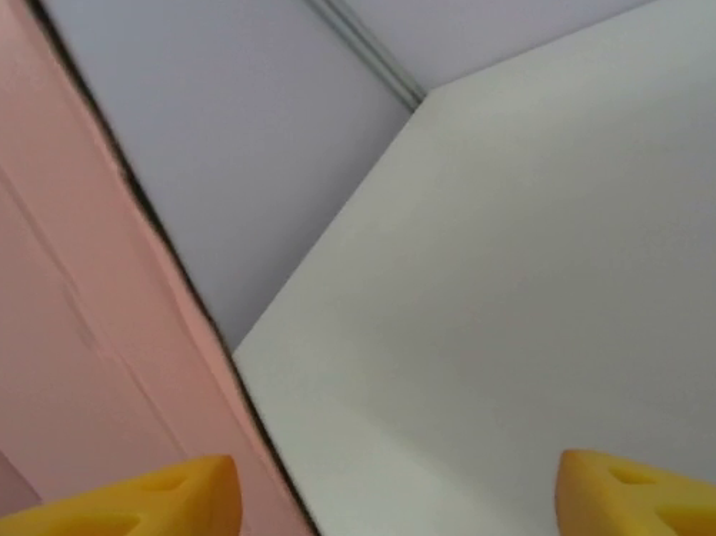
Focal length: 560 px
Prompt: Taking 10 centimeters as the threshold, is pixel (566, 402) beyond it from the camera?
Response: Yes.

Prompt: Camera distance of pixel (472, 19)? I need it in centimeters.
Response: 72 centimeters.

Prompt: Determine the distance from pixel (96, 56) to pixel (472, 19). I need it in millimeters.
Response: 485 millimeters.

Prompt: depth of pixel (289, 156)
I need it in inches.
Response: 34 inches.

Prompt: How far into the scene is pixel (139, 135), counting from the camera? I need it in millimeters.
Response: 755 millimeters.

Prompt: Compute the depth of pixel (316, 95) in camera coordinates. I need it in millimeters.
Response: 867 millimeters.

